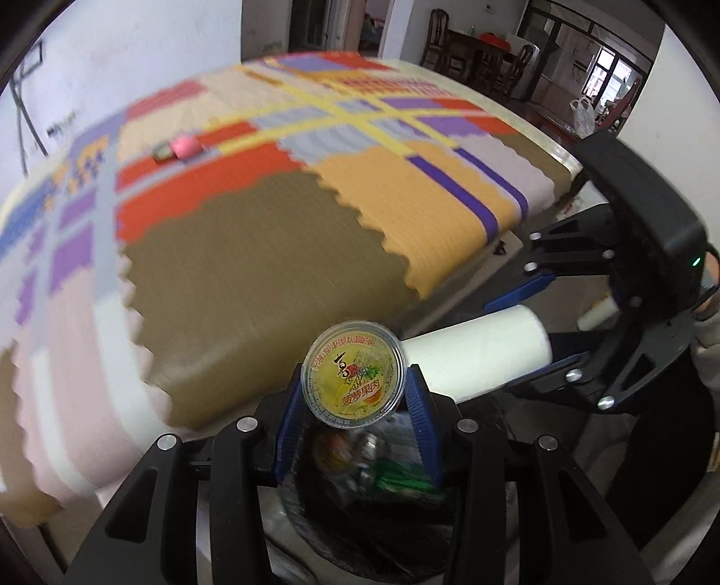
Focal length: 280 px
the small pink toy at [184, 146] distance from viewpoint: 20.4 cm
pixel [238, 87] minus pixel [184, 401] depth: 23.8 cm
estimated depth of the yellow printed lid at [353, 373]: 11.1 cm
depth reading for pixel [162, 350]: 12.8 cm
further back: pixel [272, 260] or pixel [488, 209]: Pixel [488, 209]
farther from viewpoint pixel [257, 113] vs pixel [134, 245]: Pixel [257, 113]
